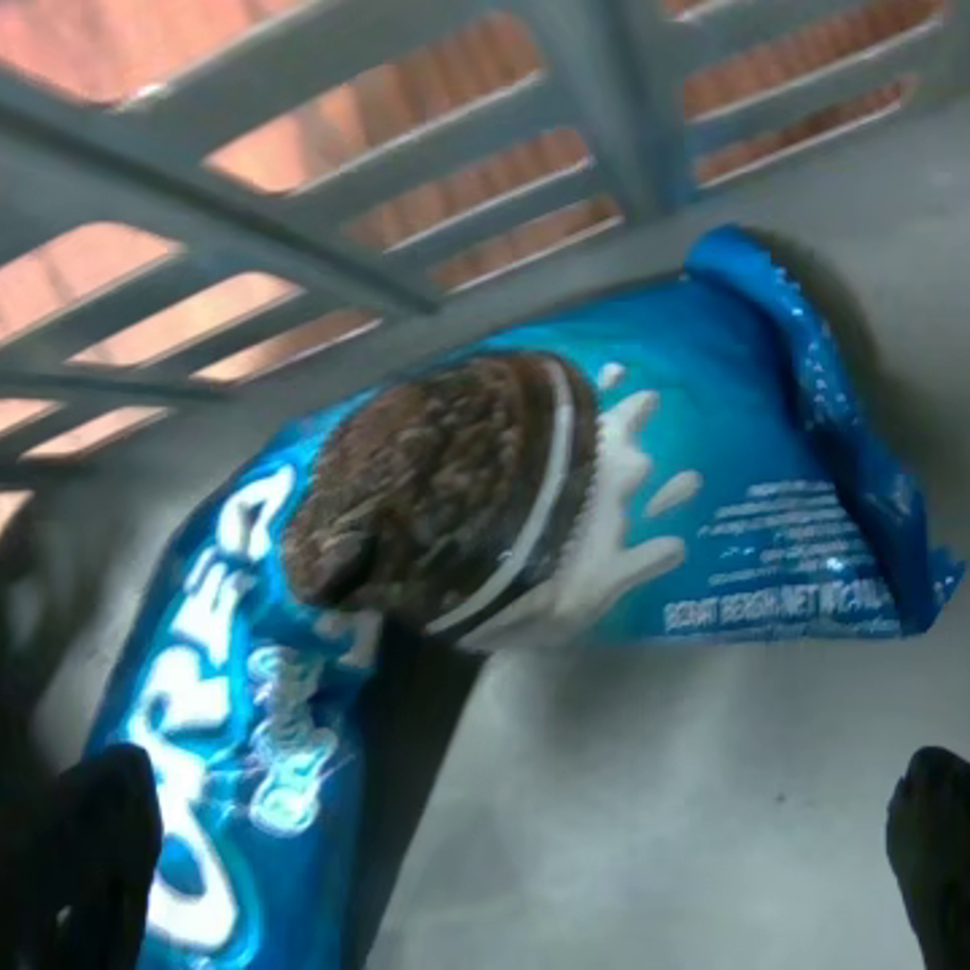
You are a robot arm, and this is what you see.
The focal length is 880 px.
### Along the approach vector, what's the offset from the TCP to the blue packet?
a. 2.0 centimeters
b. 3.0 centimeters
a.

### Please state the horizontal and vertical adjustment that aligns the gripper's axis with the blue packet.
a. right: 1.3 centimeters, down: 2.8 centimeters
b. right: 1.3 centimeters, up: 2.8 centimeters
b.

